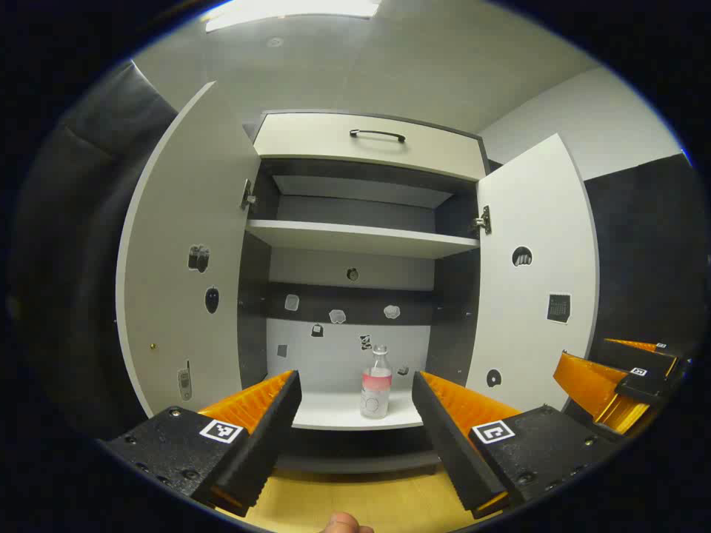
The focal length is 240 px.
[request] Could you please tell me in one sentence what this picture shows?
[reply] A wide-angle view from a gripper shows a cabinet with its two doors swung open and a clear bottle with a pink band standing on the lower shelf.
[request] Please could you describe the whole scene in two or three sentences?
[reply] A white and grey cabinet stands in front of the camera with both doors open, a drawer with a dark handle above, and a clear bottle with a pink band inside. Various small stickers are dotted over the doors and the back panel. Black and orange gripper fingers with square markers reach in from the lower part of the view, and dark coverings hang on either side.
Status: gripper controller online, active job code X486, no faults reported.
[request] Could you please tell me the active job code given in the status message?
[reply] X486
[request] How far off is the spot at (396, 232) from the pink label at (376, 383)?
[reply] roughly 32.7 centimetres
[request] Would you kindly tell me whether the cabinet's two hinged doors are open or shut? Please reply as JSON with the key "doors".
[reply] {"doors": "open"}
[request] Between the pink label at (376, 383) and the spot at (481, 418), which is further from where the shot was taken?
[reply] the pink label at (376, 383)
